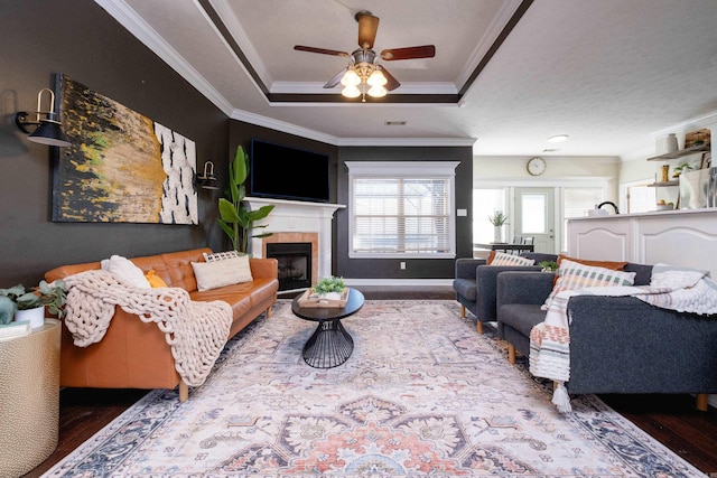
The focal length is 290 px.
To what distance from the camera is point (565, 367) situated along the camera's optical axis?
4.95 ft

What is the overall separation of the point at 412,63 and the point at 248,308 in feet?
10.3

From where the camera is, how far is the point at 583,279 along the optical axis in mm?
2068

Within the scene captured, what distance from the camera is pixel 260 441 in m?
1.39

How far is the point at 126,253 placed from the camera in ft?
7.80

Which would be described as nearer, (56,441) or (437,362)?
(56,441)

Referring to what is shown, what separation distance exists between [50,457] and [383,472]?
1.45 metres

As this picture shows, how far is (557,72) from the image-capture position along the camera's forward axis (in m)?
3.07

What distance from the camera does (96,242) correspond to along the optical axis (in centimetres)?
212

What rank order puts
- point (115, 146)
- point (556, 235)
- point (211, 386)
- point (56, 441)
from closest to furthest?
point (56, 441) → point (211, 386) → point (115, 146) → point (556, 235)

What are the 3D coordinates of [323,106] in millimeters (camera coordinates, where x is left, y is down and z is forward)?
(471, -1765, 3918)

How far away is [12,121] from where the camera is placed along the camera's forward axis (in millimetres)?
1583

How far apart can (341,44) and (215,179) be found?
2099mm

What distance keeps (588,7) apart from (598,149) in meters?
5.03

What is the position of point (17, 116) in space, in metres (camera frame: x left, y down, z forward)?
(1.85, -0.66, 1.59)

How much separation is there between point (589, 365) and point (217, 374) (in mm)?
2257

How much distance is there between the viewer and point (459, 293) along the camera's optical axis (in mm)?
3305

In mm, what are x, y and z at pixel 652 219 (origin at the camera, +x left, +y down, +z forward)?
(-2067, -134, 2062)

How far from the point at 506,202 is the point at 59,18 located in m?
7.06

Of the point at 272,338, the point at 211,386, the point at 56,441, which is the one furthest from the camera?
the point at 272,338

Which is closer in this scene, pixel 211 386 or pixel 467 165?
pixel 211 386

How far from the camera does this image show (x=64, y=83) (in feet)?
5.99

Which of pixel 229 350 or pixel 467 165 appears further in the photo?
pixel 467 165
